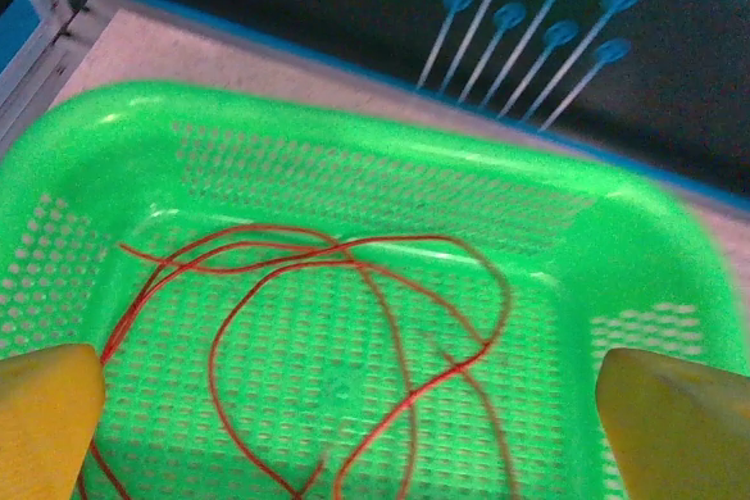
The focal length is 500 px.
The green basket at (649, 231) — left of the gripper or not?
no

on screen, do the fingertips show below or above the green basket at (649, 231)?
below

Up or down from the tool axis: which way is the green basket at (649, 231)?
down

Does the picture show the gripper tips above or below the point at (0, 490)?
above

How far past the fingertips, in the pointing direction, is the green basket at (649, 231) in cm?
about 17.5 cm

